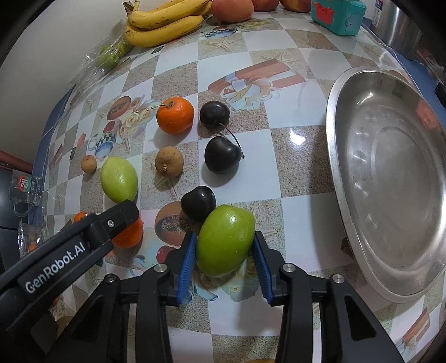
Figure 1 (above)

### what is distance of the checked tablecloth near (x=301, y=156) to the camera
0.127 m

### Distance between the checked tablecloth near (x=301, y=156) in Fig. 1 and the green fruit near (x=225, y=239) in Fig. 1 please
0.089 m

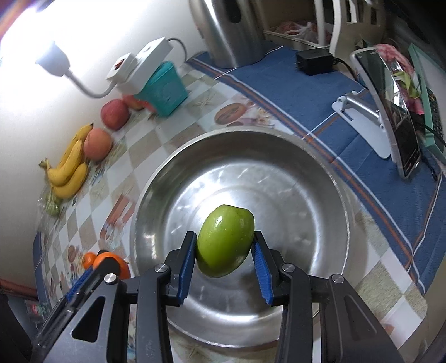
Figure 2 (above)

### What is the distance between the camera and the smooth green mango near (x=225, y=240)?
0.098 m

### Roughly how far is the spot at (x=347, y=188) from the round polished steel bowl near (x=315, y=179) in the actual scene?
0.050 m

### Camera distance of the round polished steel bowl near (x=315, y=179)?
0.142 m

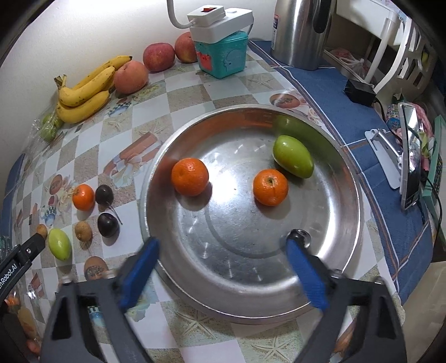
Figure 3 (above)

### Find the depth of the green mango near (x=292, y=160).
0.165 m

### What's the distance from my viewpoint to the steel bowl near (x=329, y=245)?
0.151 m

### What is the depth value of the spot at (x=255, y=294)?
0.141 m

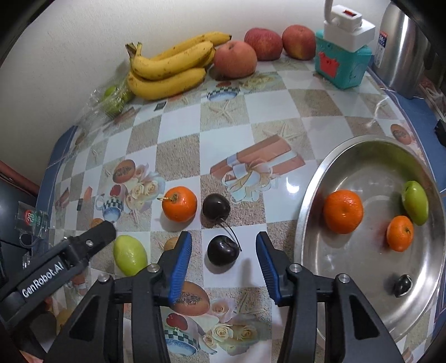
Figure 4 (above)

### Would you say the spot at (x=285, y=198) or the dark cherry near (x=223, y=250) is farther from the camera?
The spot at (x=285, y=198)

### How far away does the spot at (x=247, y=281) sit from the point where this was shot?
0.143 m

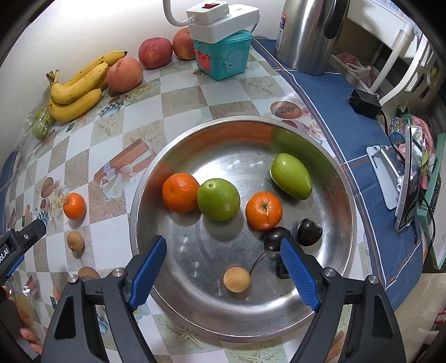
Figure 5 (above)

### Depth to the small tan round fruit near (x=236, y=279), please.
0.139 m

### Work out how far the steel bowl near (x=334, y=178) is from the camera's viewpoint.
0.160 m

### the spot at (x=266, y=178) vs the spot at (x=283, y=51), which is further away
The spot at (x=283, y=51)

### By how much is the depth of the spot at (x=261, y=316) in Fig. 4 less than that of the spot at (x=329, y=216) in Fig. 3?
0.037 m

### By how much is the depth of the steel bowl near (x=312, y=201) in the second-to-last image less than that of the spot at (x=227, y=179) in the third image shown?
0.066 m

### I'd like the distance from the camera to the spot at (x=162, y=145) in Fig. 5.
0.203 m

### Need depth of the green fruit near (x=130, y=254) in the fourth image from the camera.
0.149 m

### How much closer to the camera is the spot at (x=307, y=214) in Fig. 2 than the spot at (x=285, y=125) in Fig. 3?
0.039 m

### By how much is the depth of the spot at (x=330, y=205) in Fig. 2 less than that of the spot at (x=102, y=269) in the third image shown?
0.028 m

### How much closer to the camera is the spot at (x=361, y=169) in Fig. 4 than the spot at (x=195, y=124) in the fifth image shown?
0.072 m

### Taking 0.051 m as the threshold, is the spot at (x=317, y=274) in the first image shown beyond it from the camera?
Yes

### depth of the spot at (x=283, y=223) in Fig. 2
0.162 m

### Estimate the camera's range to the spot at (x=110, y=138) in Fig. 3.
0.223 m

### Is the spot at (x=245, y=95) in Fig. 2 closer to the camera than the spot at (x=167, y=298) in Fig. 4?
No

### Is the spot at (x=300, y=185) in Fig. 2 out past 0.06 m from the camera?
Yes

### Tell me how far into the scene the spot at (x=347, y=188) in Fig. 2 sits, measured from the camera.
0.150 m

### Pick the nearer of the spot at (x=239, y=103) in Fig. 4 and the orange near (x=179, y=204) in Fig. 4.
The orange near (x=179, y=204) in Fig. 4

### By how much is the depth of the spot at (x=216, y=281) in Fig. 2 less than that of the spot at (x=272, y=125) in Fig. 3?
0.032 m

